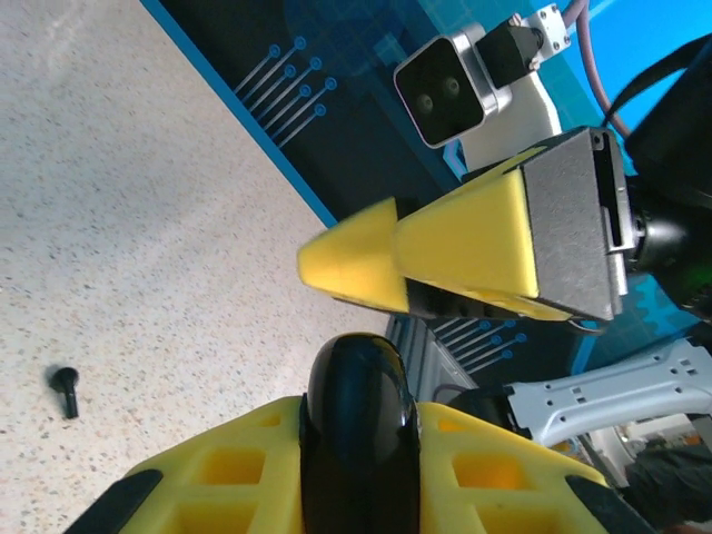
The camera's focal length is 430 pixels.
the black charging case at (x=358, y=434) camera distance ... 0.07 meters
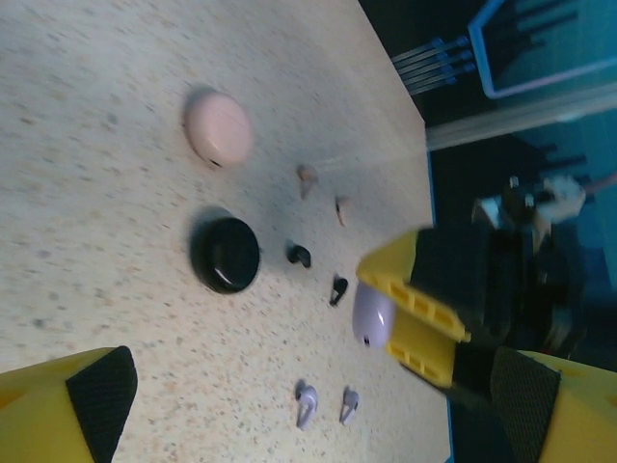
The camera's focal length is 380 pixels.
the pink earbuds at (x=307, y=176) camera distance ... 0.35 meters
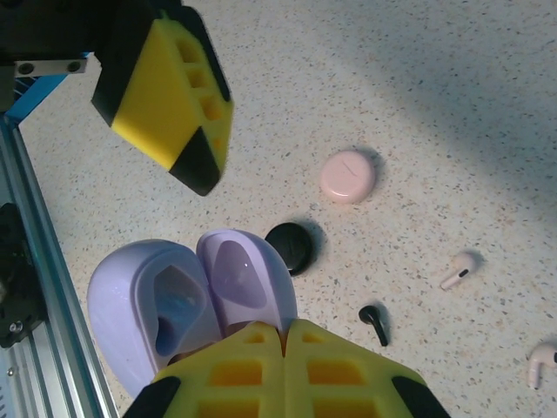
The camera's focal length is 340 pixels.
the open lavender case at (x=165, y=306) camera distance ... 0.08 meters
